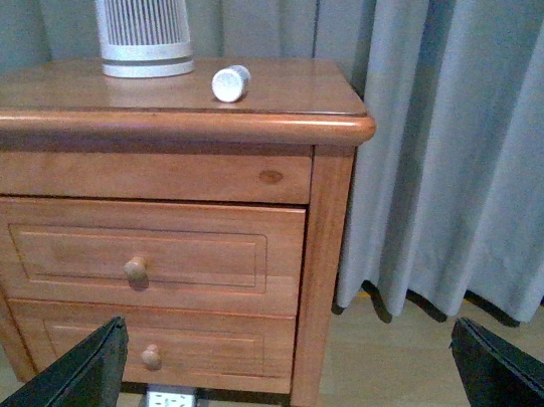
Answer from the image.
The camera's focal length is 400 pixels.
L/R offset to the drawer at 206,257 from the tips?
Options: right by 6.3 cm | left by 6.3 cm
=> left by 6.3 cm
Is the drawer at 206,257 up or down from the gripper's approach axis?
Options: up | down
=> down
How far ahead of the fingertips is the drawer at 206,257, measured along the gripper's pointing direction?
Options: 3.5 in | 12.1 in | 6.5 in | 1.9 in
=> 12.1 in
